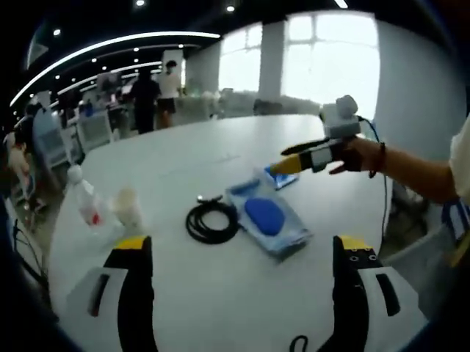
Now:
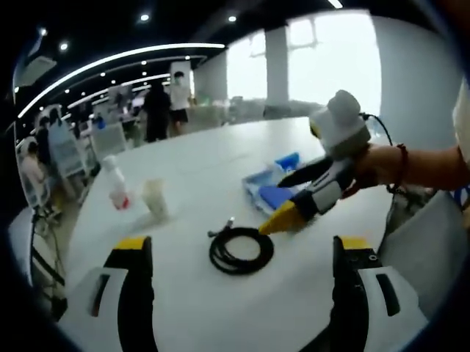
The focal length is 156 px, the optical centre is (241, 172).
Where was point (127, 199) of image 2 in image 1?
[97, 214]
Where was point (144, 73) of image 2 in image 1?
[136, 60]
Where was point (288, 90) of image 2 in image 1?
[282, 85]
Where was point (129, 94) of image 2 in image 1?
[118, 82]
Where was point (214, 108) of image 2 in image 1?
[203, 99]
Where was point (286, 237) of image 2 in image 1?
[273, 264]
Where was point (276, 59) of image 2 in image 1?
[271, 53]
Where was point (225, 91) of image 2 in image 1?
[216, 82]
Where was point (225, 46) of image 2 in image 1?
[220, 36]
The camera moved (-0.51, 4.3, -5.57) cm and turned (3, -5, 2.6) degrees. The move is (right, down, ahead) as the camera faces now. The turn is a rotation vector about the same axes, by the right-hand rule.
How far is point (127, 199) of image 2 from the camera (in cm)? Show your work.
Match in image 1: (97, 214)
Lens distortion: too large to triangulate
Estimated depth ≈ 26.0 cm
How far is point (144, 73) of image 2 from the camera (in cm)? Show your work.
Match in image 1: (136, 60)
Lens distortion: too large to triangulate
Estimated depth ≈ 427.5 cm
